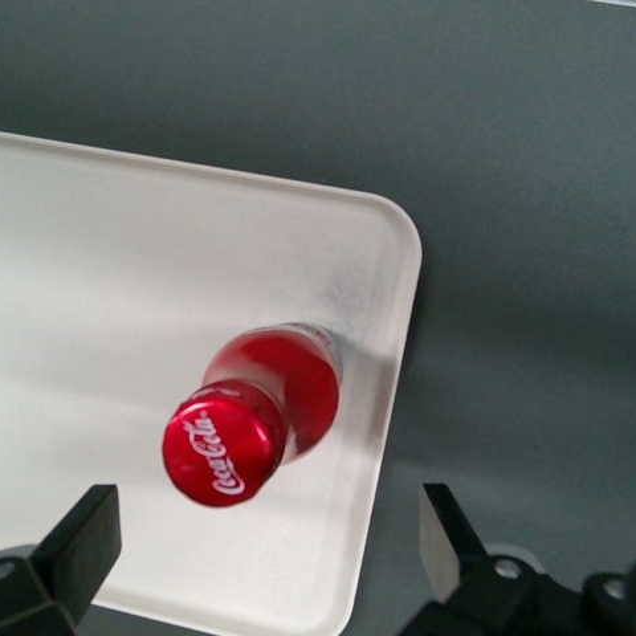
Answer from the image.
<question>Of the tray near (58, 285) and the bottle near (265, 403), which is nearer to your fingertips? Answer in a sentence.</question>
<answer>Relative to the fingertips, the closer of the tray near (58, 285) and the bottle near (265, 403) is the bottle.</answer>
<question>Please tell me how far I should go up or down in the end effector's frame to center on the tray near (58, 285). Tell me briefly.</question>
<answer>Go 0.053 m up.</answer>
